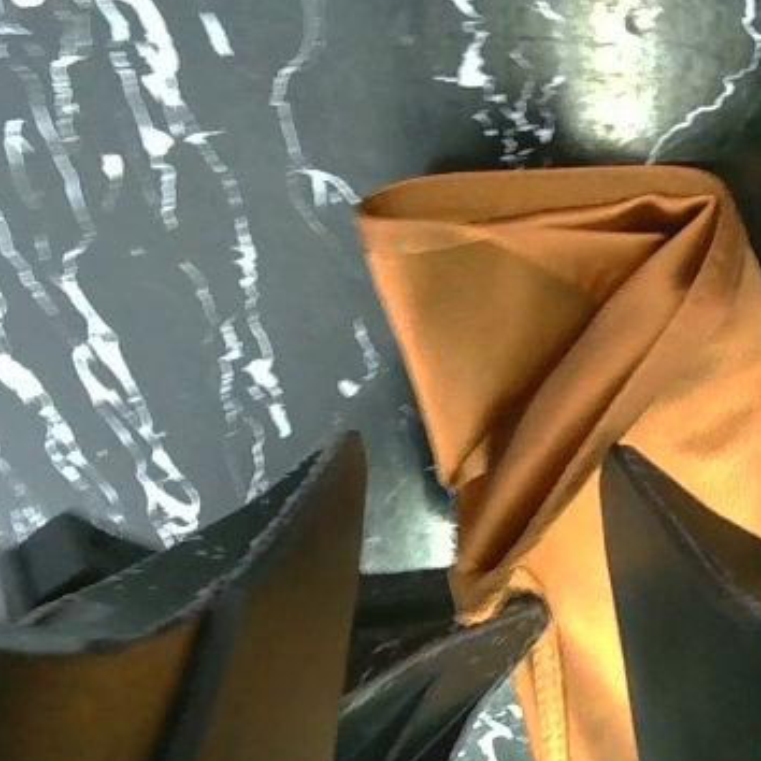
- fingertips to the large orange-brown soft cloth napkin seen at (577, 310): 3.8 centimeters.
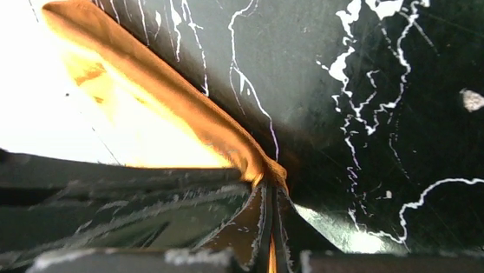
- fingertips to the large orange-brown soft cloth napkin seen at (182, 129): 5.9 centimeters.
